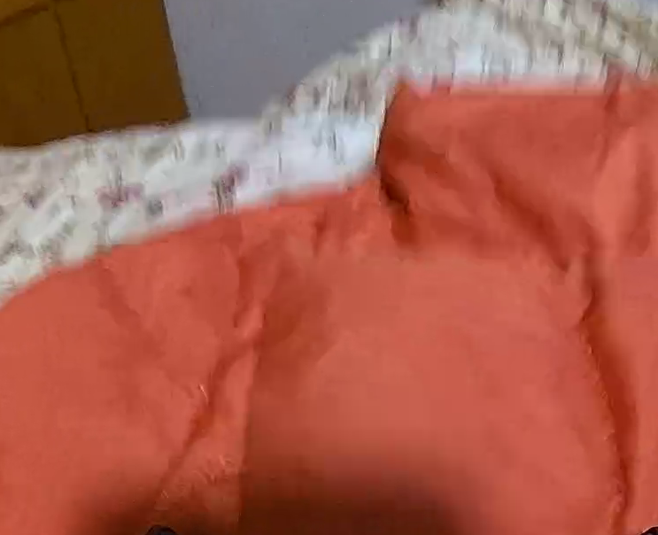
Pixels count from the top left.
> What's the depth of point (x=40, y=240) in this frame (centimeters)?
31.2
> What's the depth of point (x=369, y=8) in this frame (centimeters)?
123.0
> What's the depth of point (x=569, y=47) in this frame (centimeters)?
75.0
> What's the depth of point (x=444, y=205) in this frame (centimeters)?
19.0
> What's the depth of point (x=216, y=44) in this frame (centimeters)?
145.8
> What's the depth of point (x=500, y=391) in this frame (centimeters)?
12.9
